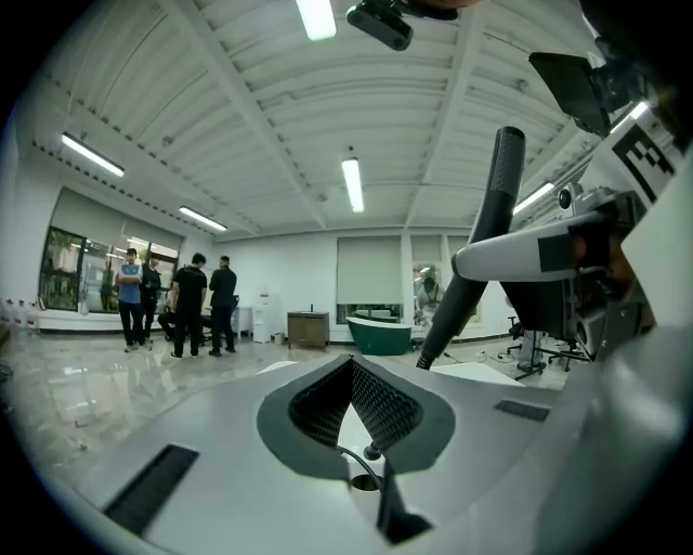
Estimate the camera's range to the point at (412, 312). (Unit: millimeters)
3357
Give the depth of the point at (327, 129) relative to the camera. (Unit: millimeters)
1429
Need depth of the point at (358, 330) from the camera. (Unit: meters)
2.788
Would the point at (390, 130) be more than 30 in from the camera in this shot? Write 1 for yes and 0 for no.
1
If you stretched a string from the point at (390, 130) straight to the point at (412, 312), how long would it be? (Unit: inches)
126.9
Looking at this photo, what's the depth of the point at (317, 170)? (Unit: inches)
82.3
